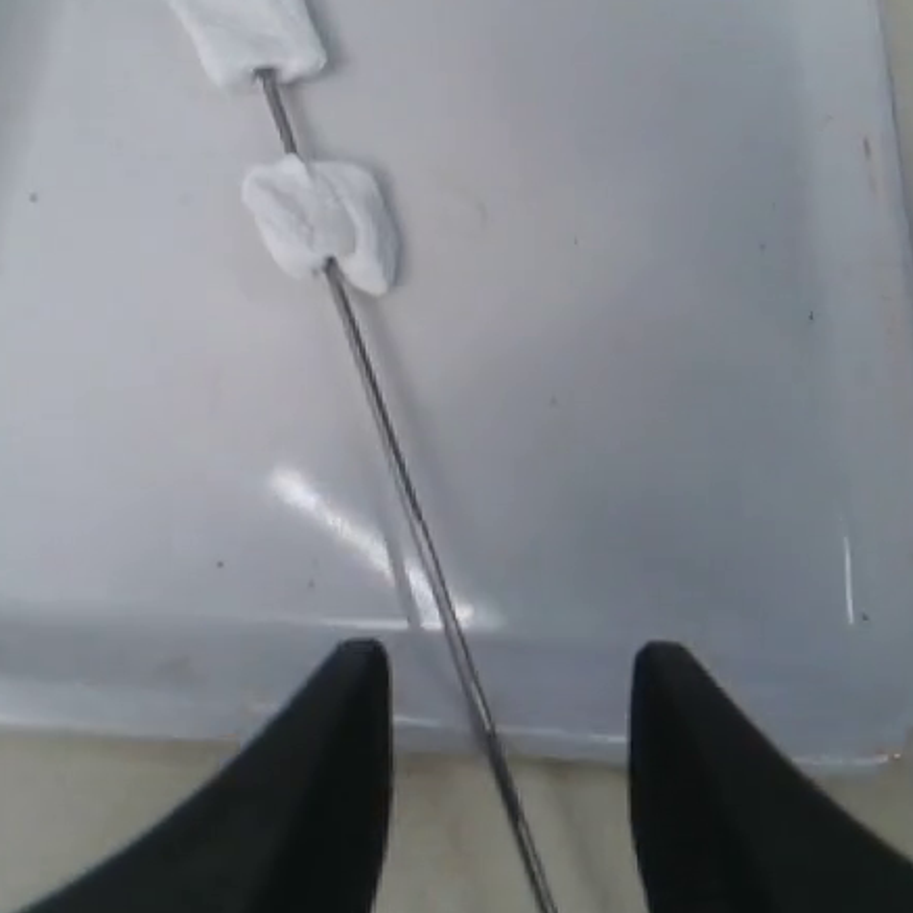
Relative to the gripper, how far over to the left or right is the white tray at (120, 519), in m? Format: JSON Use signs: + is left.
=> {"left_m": 0.062}
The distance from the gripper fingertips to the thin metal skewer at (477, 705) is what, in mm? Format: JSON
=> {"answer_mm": 44}
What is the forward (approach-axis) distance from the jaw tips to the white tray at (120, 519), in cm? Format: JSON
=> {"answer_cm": 4.6}
